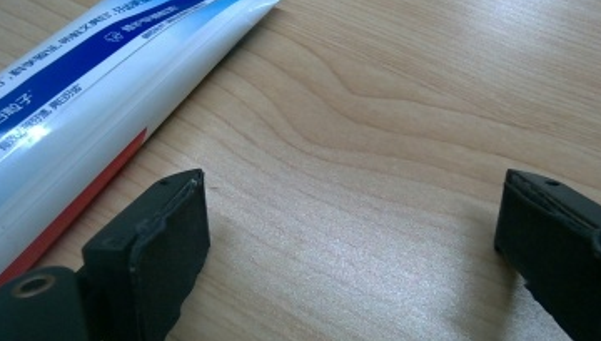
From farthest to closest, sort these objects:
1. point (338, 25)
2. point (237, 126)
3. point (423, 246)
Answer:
1. point (338, 25)
2. point (237, 126)
3. point (423, 246)

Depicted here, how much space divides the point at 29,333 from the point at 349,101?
104 millimetres

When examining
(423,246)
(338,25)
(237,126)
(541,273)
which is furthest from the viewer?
(338,25)

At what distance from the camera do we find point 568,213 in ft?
0.215

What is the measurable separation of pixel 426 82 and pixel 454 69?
13 millimetres

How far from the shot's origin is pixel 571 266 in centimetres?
6.3

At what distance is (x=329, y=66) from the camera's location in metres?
0.135

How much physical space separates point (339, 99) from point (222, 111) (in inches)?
1.61

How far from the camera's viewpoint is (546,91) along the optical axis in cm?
12.4

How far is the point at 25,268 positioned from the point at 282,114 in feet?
0.274

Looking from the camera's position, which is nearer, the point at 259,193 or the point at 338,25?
the point at 259,193

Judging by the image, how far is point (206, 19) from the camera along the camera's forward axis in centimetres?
12.4

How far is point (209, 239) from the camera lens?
10.4 cm

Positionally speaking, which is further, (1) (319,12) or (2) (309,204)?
(1) (319,12)

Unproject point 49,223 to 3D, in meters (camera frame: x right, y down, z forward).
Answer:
(-0.064, 0.013, 0.096)

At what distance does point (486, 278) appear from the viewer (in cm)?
9.6

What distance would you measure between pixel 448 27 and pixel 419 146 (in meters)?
0.058

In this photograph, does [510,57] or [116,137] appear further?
[510,57]

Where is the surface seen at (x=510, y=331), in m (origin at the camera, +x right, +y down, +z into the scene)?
(0.054, 0.041, 0.090)

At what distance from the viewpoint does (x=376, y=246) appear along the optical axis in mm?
102

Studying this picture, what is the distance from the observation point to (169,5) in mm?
130

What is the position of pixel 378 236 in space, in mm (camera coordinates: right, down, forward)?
(22, 19, 104)

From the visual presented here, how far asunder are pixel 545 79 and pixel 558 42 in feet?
0.070
